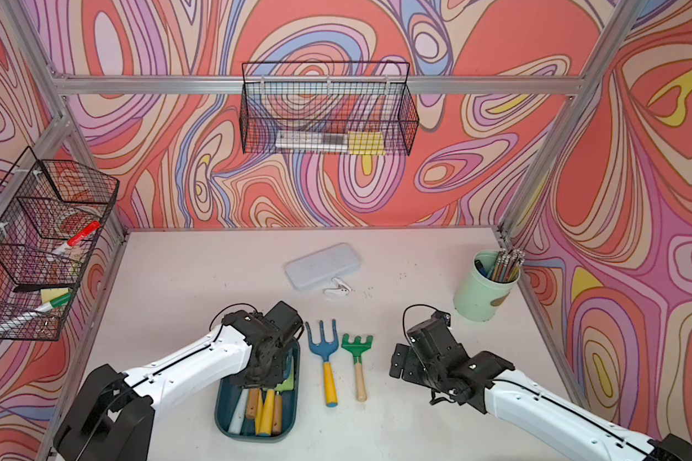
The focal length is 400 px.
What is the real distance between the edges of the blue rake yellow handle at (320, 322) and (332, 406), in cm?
21.3
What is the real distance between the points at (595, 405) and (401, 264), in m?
0.545
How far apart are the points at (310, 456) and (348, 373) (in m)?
0.200
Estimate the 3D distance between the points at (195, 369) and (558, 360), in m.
0.929
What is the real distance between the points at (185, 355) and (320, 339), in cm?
51.9
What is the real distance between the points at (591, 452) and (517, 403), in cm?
9.4
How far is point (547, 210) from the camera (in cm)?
108.1
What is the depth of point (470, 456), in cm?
82.9
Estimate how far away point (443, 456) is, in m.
0.829
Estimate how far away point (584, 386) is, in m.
0.952
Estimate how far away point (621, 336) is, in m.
0.830
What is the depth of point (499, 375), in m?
0.580
